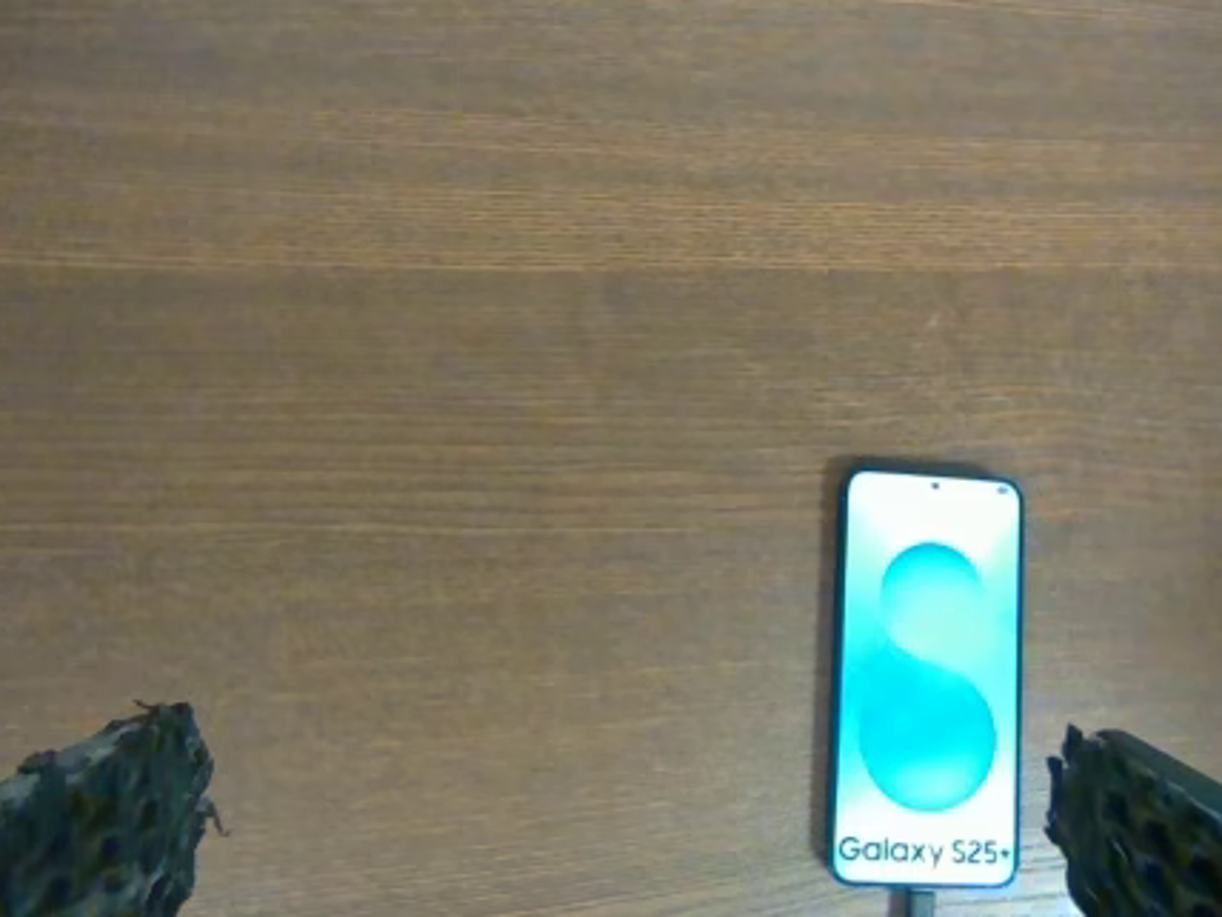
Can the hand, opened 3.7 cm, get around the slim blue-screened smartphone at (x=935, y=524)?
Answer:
No.
